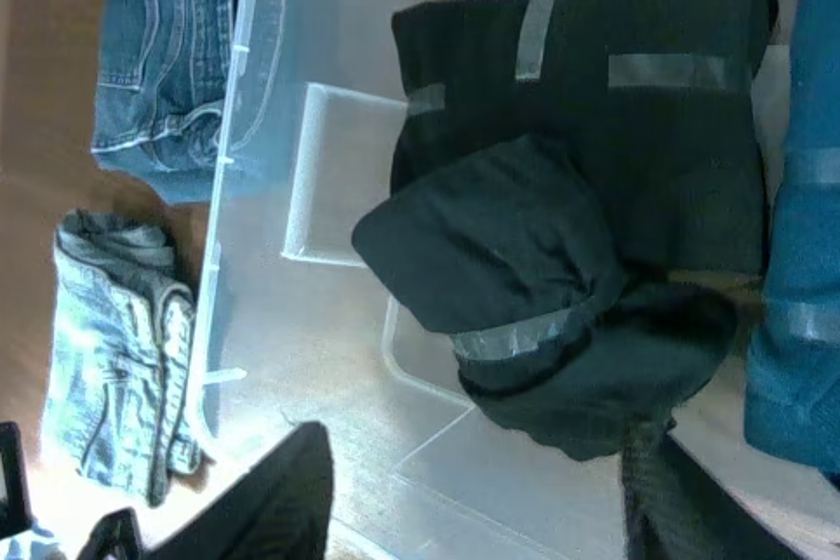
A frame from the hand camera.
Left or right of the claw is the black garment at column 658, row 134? I'd say right.
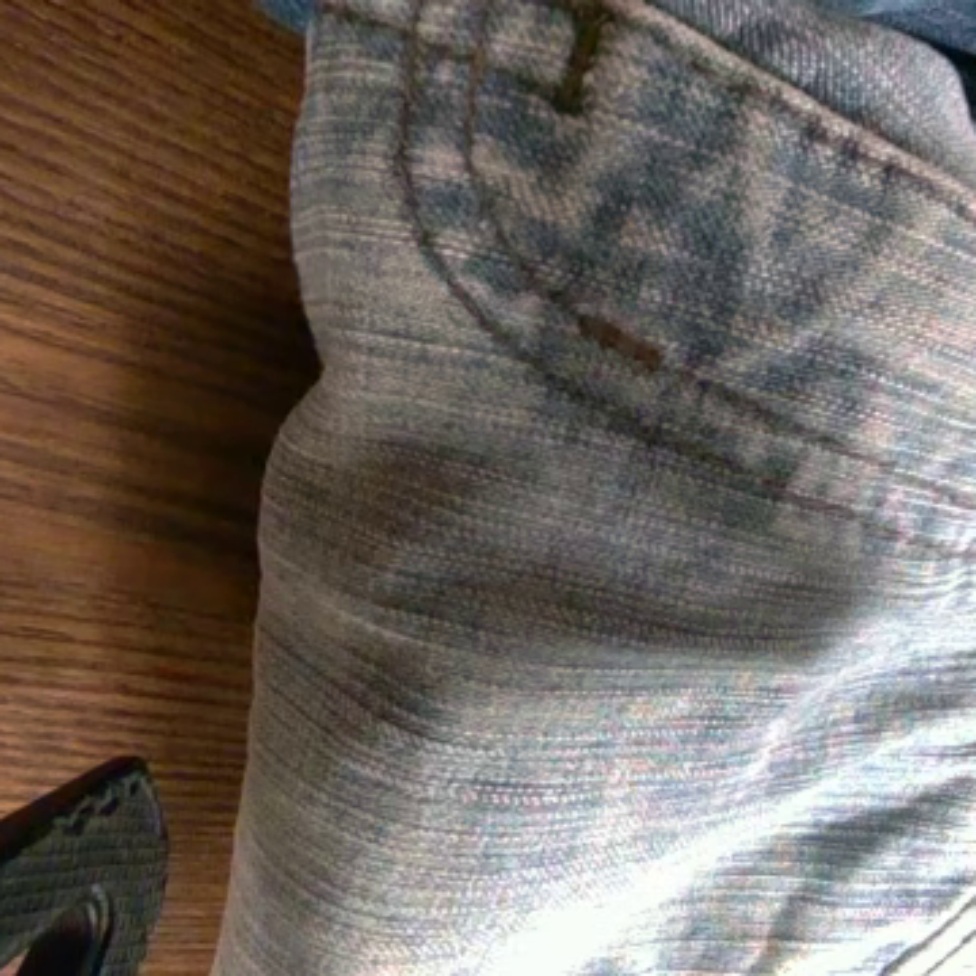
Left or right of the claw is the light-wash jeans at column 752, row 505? I'd say right.
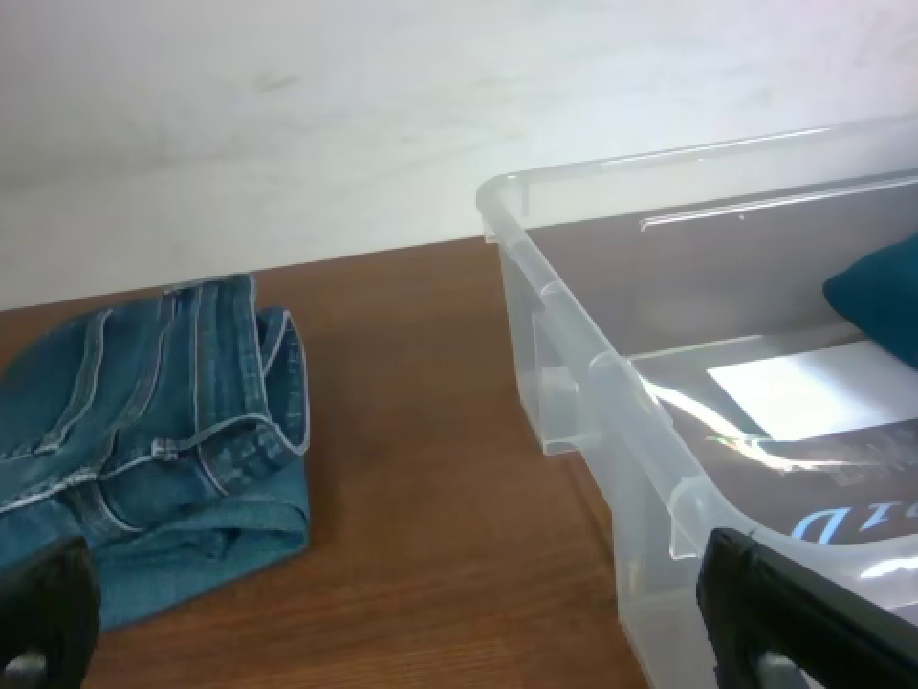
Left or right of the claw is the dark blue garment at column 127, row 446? I'd say left.
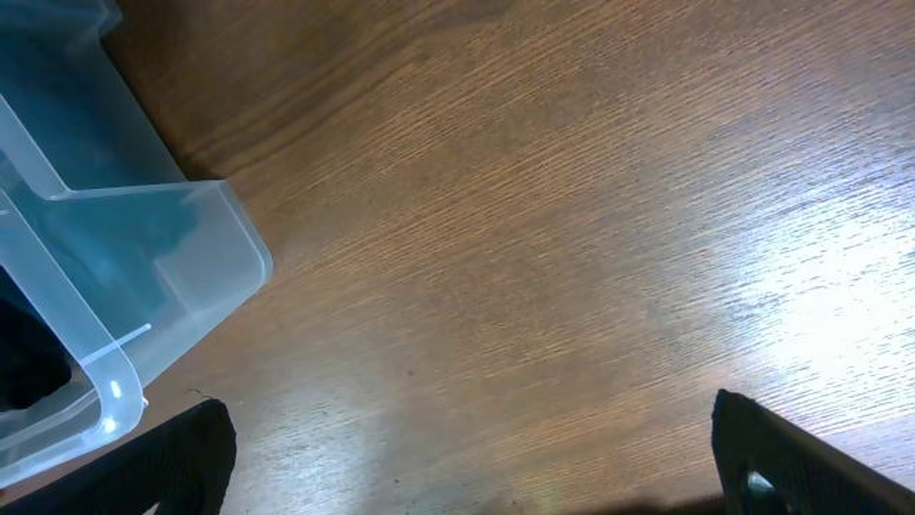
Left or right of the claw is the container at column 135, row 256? I'd say left.
